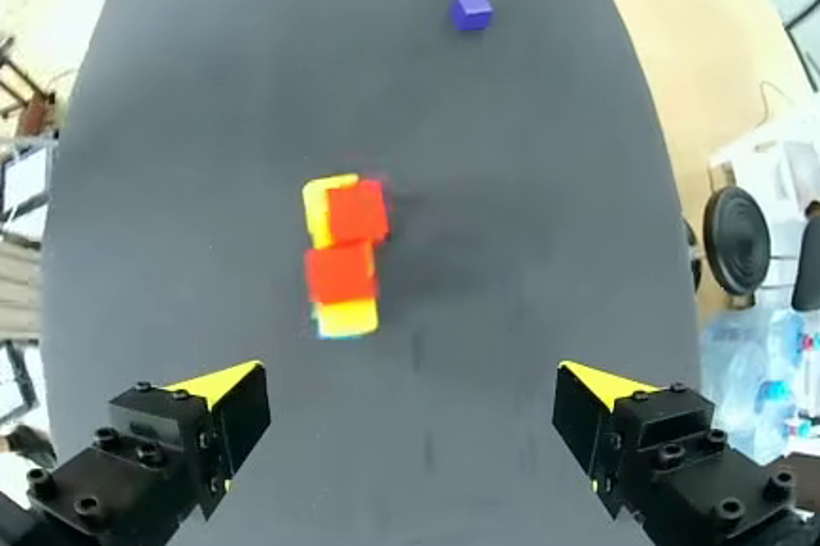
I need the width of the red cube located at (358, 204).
approx. 2.9 centimetres

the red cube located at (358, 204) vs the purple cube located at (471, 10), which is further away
the purple cube

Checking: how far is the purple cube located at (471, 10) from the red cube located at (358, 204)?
approx. 26.5 centimetres

